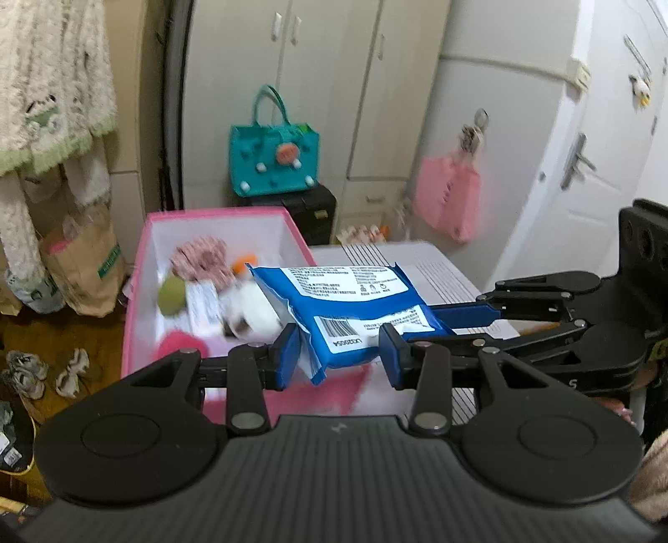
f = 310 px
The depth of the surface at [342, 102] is 1.11 m.
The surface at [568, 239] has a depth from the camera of 1.08 m.
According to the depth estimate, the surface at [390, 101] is 1.19 m from the camera.
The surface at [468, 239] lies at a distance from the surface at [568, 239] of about 0.51 m.
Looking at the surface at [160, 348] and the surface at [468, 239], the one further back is the surface at [468, 239].
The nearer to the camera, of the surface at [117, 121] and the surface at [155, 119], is the surface at [117, 121].
